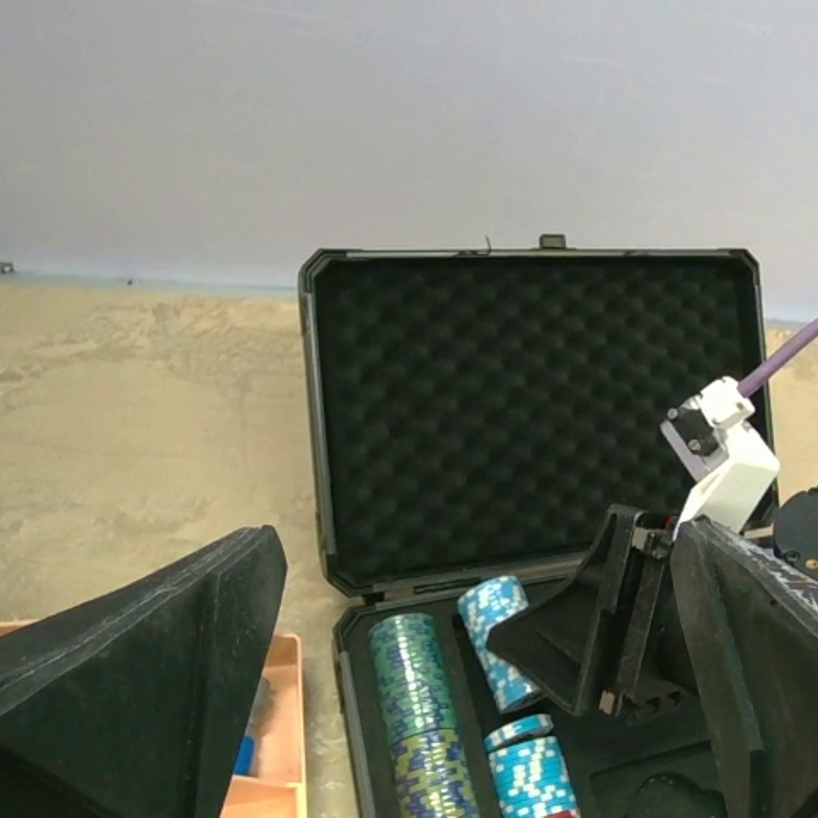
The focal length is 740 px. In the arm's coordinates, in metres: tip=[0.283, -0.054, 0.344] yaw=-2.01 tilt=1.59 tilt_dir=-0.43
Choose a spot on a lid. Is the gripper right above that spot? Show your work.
Lid: pixel (505, 365)
Going straight down, the gripper lands: below the picture
Offset right in the picture ≈ 0.044 m
Offset up in the picture ≈ 0.282 m
Picture right, in the arm's axes = (cos(yaw), sin(yaw)) = (cos(-2.01), sin(-2.01)) = (-0.425, -0.905)
Picture up, in the arm's axes = (-sin(yaw), cos(yaw)) = (0.905, -0.425)
Move = offset right × picture right + offset up × picture up = 0.044 × (-0.425, -0.905) + 0.282 × (0.905, -0.425) = (0.237, -0.160) m
Target = tip + move = (0.283, -0.054) + (0.237, -0.160) = (0.520, -0.214) m
Length of the move = √(0.237² + (-0.160)²) = 0.286 m
Lined up (within 0.02 m)? 0.286 ≥ 0.02, so no
